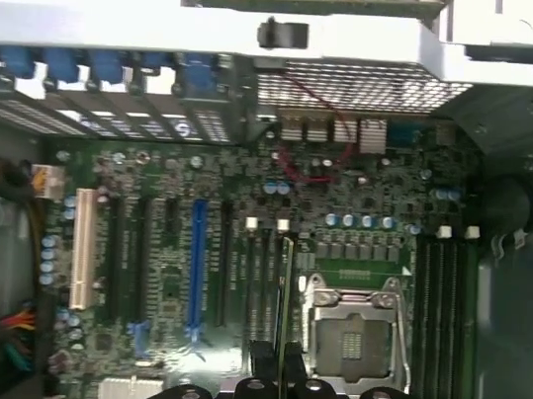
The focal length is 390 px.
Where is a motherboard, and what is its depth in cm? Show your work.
Location: (189, 254)
Endpoints: (44, 287), (474, 265)
Size in pixels = sqrt((474 - 44)**2 + (287 - 265)**2) = 431 px
True size ~ 32.1 cm
Depth = focal length * true size / size in pixels = 390 * 32.1 / 431 = 29.0 cm
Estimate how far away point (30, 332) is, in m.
0.265
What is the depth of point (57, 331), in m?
0.283
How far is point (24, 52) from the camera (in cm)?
17.0
